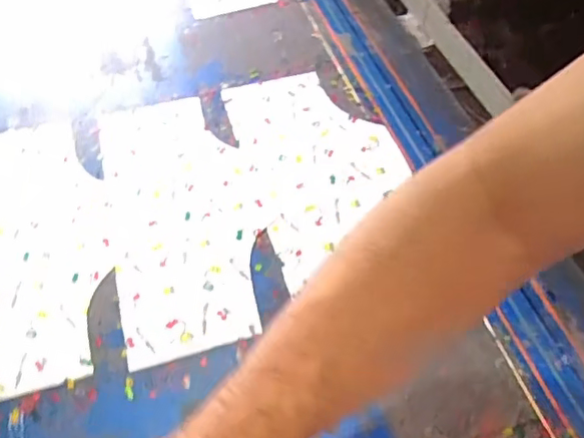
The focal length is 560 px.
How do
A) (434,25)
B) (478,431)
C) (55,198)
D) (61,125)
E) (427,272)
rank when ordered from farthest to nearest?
(434,25), (61,125), (55,198), (478,431), (427,272)

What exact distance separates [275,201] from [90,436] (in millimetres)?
279

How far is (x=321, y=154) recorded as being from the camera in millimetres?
628

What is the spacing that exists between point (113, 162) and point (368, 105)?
0.302 meters

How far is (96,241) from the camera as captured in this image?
55.9 cm

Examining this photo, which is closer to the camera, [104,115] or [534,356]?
[534,356]

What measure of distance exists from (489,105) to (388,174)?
186 millimetres

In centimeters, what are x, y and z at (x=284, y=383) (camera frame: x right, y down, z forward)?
(-0.4, 8.4, 28.8)

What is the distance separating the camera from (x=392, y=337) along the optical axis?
0.286 m

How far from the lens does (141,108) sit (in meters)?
0.665

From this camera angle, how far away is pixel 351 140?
640 millimetres

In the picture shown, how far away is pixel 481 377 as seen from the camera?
47.9 centimetres

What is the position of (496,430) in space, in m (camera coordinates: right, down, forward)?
(0.162, 0.168, 0.456)

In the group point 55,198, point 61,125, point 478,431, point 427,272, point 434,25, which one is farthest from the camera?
point 434,25

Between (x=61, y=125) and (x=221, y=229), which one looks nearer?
(x=221, y=229)

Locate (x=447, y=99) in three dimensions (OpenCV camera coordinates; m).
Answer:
(0.187, -0.144, 0.681)

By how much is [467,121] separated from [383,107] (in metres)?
0.098

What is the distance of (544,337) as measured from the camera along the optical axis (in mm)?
500

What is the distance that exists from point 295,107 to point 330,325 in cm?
43.1

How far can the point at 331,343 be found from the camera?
286mm

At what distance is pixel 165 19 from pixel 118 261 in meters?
0.434

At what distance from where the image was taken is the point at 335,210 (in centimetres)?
57.9
